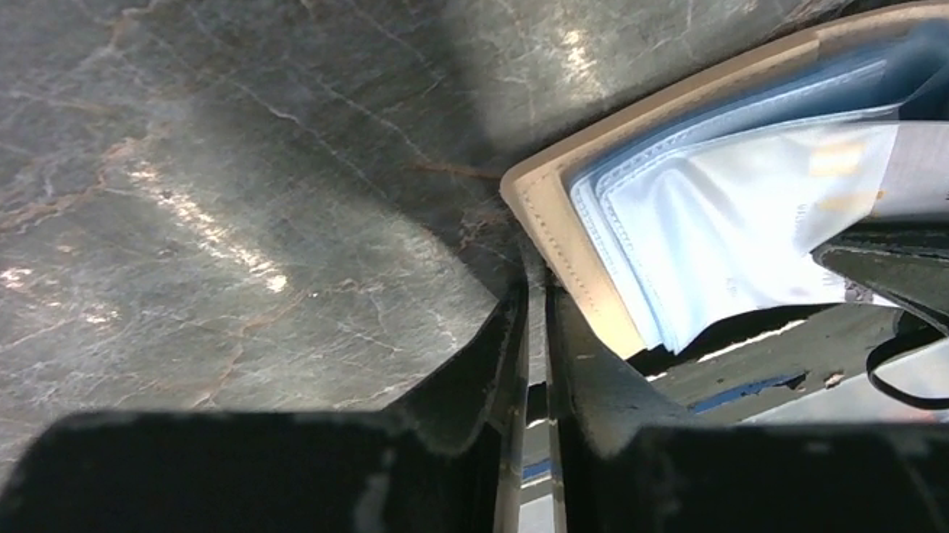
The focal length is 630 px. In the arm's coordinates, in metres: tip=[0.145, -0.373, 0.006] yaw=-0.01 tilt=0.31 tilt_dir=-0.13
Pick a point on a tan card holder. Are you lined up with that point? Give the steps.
Tan card holder: at (535, 180)
Going straight down, the gripper lands at: (533, 294)
Offset right in the picture ≈ 0.000 m
Offset up in the picture ≈ 0.046 m
Picture right, in the arm's axes = (cos(yaw), sin(yaw)) = (cos(-0.01), sin(-0.01)) = (1.000, -0.010)
Picture up, in the arm's axes = (-sin(yaw), cos(yaw)) = (0.010, 1.000)
Move = offset right · picture right + offset up · picture up = 0.000 · (1.000, -0.010) + 0.046 · (0.010, 1.000) = (0.000, 0.046) m
New position = tip + move = (0.145, -0.373) + (0.000, 0.046) = (0.145, -0.327) m
Distance to move = √(0.000² + 0.046²) = 0.046 m
Lined up (within 0.02 m)? 0.046 ≥ 0.02, so no
